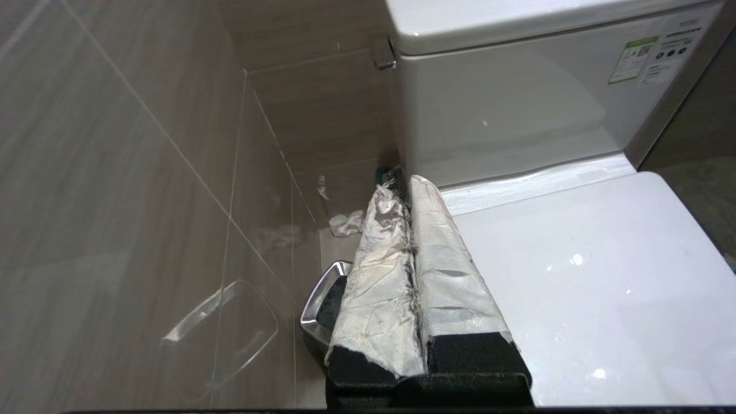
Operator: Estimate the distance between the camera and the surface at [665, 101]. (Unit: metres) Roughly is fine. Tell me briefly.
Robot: That's 0.61 m.
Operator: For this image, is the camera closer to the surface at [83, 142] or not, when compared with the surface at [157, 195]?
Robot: Yes.
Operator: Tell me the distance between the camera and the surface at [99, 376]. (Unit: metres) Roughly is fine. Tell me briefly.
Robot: 0.28 m, roughly.
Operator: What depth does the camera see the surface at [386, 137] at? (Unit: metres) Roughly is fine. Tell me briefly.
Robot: Its depth is about 0.99 m.
